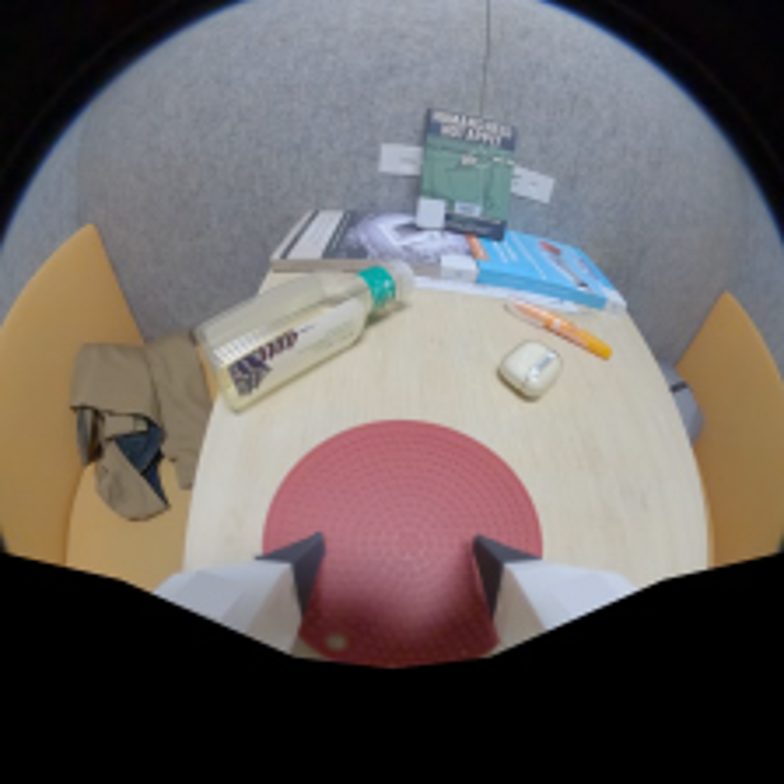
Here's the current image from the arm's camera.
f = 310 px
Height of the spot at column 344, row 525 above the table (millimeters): 0
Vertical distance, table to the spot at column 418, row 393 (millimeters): 0
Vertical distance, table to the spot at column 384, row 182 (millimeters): 83
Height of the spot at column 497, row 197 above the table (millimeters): 94
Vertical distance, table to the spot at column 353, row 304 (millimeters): 45
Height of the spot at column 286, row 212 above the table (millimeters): 28
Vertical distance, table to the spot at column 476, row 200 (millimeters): 82
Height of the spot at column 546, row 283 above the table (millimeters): 20
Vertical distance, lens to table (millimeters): 183
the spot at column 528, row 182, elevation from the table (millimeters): 128
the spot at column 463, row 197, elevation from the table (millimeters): 83
